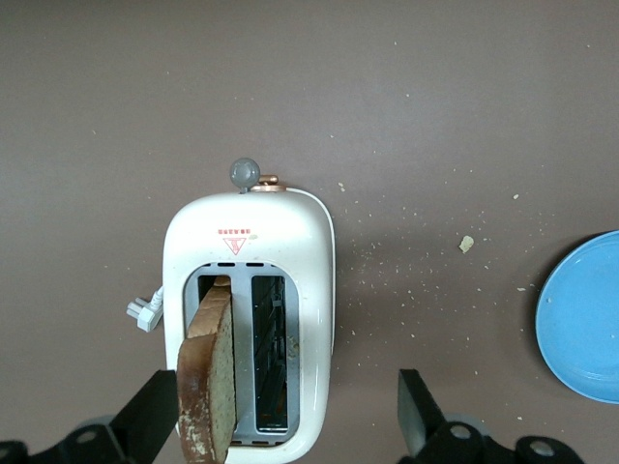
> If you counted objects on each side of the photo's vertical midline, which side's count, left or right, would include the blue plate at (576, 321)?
right
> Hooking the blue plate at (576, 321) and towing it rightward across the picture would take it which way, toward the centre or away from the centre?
away from the centre
